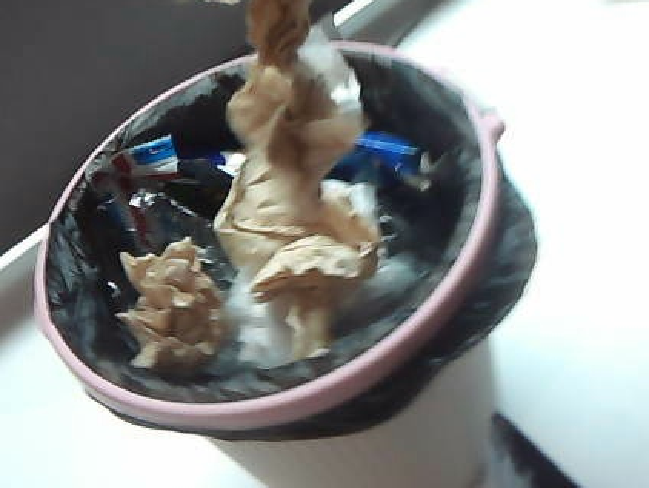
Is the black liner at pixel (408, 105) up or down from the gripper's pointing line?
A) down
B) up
A
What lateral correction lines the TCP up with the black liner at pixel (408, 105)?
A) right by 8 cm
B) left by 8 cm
A
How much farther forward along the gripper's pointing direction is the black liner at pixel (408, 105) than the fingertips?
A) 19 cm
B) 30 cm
B
